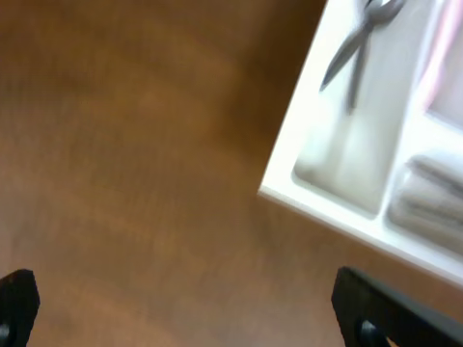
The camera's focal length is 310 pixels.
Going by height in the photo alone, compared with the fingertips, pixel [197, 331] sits lower.
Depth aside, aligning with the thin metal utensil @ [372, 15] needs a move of 182 millimeters right and 78 millimeters up.
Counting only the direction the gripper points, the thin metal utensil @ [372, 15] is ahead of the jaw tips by 271 millimeters.
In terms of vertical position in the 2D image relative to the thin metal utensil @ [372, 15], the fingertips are further down.
